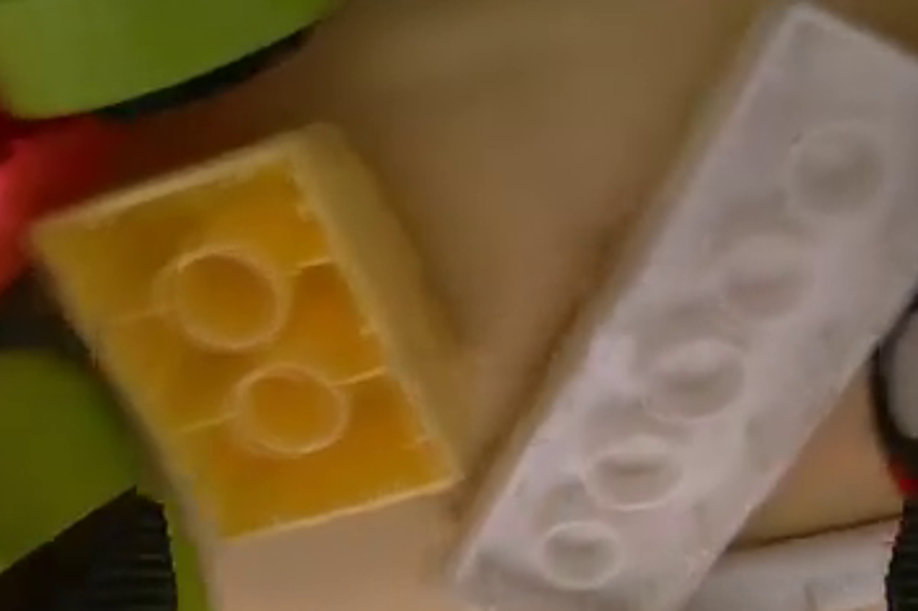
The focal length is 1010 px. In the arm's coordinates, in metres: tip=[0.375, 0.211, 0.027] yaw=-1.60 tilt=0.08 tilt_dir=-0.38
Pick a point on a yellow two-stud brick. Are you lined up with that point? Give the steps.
Yellow two-stud brick: at (256, 328)
Where the gripper would land: (524, 293)
Offset right in the picture ≈ -0.031 m
Offset up in the picture ≈ 0.009 m, ignoring height (the point only appears below the landing spot because of the viewpoint)
Picture right, in the arm's axes = (cos(yaw), sin(yaw)) = (cos(-1.60), sin(-1.60)) = (-0.029, -1.000)
Picture up, in the arm's axes = (-sin(yaw), cos(yaw)) = (1.000, -0.029)
Move = offset right · picture right + offset up · picture up = -0.031 · (-0.029, -1.000) + 0.009 · (1.000, -0.029) = (0.010, 0.031) m
Goal = tip + move = (0.375, 0.211) + (0.010, 0.031) = (0.385, 0.242) m
Length of the move = √(0.010² + 0.031²) = 0.033 m
Lined up (within 0.02 m)? 0.033 ≥ 0.02, so no
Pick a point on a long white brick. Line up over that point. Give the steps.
Long white brick: at (728, 328)
Where the gripper would land: (524, 293)
Offset right in the picture ≈ 0.025 m
Offset up in the picture ≈ 0.003 m
Picture right, in the arm's axes = (cos(yaw), sin(yaw)) = (cos(-1.60), sin(-1.60)) = (-0.029, -1.000)
Picture up, in the arm's axes = (-sin(yaw), cos(yaw)) = (1.000, -0.029)
Move = offset right · picture right + offset up · picture up = 0.025 · (-0.029, -1.000) + 0.003 · (1.000, -0.029) = (0.002, -0.025) m
Goal = tip + move = (0.375, 0.211) + (0.002, -0.025) = (0.377, 0.186) m
Length of the move = √(0.002² + (-0.025)²) = 0.025 m
Lined up already (within 0.02 m)? 0.025 ≥ 0.02, so no
